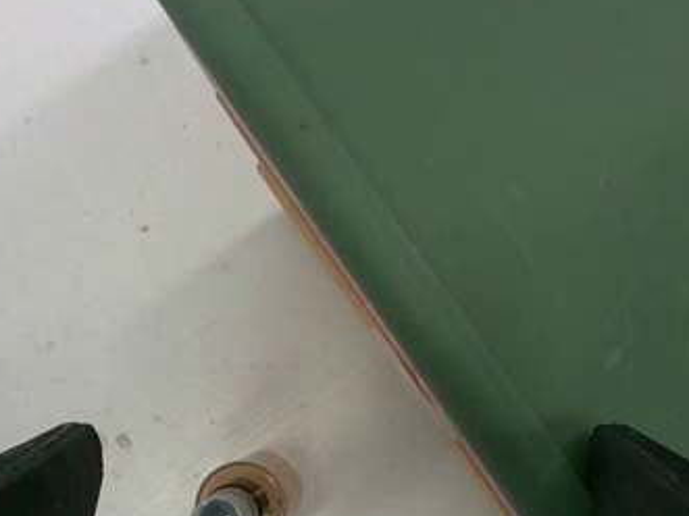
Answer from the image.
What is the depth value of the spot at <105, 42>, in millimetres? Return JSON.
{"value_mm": 401}
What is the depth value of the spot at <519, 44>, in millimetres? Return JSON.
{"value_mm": 161}
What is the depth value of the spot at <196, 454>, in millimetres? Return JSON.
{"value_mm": 364}
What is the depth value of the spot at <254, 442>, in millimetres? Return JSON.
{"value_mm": 364}
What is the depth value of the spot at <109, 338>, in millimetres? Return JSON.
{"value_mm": 376}
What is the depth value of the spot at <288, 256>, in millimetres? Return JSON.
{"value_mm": 377}
